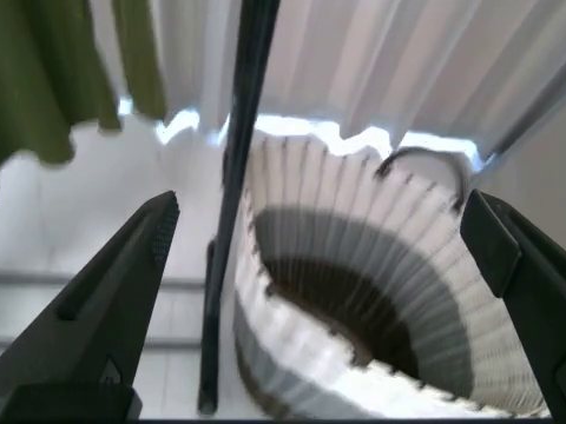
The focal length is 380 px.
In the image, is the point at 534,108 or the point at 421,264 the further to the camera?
the point at 534,108

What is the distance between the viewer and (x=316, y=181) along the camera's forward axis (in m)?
0.696

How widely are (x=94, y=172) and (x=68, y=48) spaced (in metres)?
0.656

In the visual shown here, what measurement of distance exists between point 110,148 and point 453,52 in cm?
107.0

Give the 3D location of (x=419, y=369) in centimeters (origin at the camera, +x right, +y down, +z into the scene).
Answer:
(26.9, 31.0, 73.9)

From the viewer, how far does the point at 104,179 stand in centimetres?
106.5

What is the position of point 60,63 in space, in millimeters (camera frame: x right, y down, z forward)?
(-280, -189, 483)

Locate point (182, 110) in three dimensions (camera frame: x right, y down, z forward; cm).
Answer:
(-31.8, -32.3, 121.3)

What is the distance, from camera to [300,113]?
1.302 m

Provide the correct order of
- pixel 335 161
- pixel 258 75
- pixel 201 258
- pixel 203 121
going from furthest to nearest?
pixel 203 121
pixel 201 258
pixel 335 161
pixel 258 75

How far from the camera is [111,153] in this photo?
3.698 feet

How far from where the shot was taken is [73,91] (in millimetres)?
521

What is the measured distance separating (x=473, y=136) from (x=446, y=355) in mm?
1018

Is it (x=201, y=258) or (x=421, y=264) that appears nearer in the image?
(x=421, y=264)

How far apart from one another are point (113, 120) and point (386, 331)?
673 mm

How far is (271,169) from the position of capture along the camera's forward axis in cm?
67.6

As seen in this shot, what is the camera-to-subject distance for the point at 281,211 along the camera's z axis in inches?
29.61

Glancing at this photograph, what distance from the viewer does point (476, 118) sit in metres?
1.352

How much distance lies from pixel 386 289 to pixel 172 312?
48.2 cm

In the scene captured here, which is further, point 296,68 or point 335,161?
point 296,68

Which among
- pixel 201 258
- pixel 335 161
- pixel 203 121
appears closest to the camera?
pixel 335 161

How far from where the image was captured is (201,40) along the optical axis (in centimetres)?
103.3

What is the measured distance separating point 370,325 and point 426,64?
2.654ft
